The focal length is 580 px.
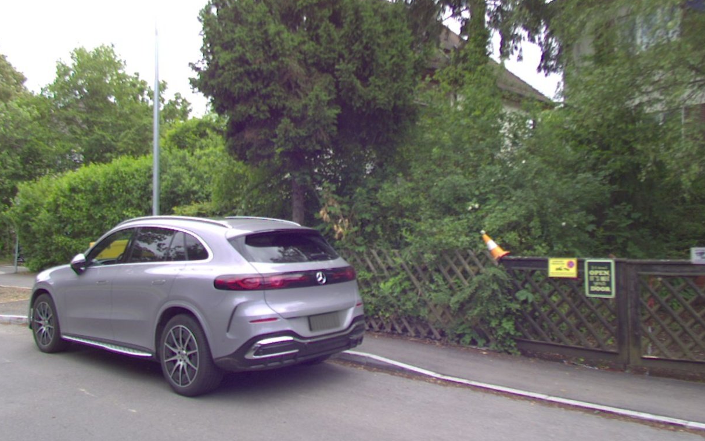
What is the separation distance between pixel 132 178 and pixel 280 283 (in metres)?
13.3

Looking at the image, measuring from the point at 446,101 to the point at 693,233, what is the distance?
17.8 ft

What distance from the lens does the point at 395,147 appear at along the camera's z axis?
9299mm

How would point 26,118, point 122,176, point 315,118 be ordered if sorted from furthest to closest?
point 26,118, point 122,176, point 315,118

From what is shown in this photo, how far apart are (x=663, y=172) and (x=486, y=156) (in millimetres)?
5605

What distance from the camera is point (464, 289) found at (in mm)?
7243

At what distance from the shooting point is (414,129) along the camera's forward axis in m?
9.13

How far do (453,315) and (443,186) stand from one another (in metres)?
2.34

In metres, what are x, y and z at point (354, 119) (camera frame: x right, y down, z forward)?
(0.02, -1.64, 9.76)

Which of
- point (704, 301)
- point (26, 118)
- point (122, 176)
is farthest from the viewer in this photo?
point (26, 118)

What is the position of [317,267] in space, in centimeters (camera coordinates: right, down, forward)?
(-32, 42, 527)

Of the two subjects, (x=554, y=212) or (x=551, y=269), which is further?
(x=554, y=212)

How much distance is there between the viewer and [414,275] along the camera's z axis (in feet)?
25.0

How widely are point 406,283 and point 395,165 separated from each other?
10.6ft

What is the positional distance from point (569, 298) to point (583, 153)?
3634mm

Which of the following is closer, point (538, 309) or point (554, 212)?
point (538, 309)

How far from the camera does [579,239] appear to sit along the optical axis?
28.5ft

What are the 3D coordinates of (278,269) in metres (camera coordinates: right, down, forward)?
(-0.64, 0.42, 4.96)

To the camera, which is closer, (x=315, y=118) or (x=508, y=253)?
(x=508, y=253)

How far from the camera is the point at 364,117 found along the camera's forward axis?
907 cm

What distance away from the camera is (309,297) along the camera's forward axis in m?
5.11

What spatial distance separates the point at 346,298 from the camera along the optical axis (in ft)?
18.2

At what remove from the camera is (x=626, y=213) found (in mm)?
9686
